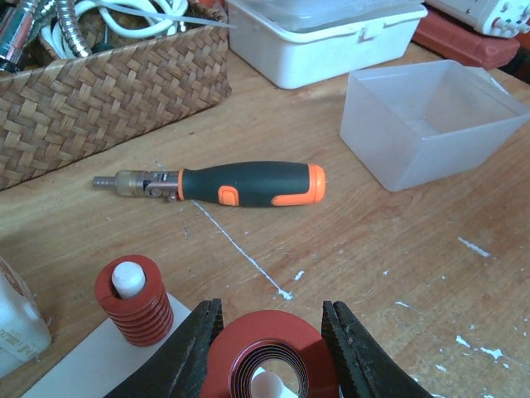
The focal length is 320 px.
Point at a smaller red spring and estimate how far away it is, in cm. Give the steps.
Location: (132, 303)
Edges: (105, 311), (166, 291)
Size in the image = √((166 − 105)² + (311 − 291)²) = 64 px
Real size ≈ 2.9 cm
Depth = focal length × real size ÷ size in the image = 320 × 2.9 ÷ 64 = 14.5 cm
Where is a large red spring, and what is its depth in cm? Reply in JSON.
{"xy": [269, 356], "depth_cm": 8.3}
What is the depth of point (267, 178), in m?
0.254
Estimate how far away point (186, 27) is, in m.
0.295
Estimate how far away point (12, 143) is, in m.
0.235
